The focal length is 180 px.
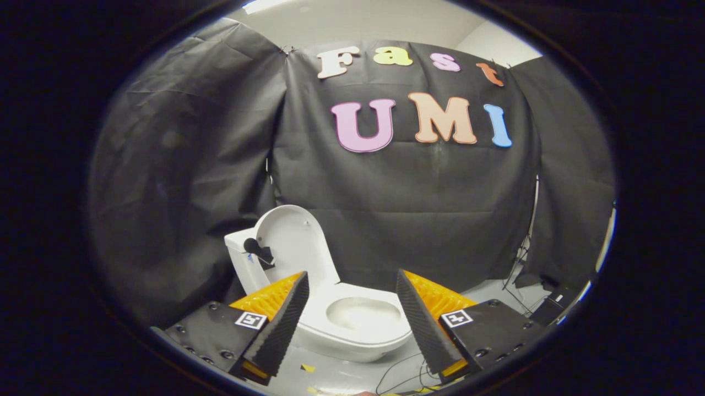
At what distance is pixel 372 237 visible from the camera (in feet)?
2.819

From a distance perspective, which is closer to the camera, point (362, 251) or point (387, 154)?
point (387, 154)

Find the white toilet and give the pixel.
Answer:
[352,330]

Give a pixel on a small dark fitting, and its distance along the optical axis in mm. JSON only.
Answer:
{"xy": [258, 251], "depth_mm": 396}

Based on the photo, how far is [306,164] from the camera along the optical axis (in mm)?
850

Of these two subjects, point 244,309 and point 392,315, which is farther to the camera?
point 392,315

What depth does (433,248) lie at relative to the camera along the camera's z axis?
0.820 meters

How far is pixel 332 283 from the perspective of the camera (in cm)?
67.8

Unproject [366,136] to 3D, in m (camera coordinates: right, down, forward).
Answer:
(0.042, -0.366, 0.776)

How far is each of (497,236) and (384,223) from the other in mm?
656

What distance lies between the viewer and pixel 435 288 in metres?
0.106

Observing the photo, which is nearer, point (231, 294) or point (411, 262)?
point (231, 294)

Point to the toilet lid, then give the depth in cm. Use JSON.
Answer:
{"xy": [301, 247], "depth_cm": 60.5}

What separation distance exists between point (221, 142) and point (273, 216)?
46.1 cm

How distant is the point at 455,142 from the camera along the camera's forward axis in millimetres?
711

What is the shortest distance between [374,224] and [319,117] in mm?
665

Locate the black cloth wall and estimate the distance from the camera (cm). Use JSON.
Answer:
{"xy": [412, 220], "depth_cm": 81.4}

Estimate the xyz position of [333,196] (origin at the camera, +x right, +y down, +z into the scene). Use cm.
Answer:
(-11.5, -5.0, 86.1)

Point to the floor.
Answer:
(342, 377)

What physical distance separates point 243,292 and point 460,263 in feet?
3.487

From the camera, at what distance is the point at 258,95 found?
25.16 inches

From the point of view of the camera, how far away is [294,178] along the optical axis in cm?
85.8
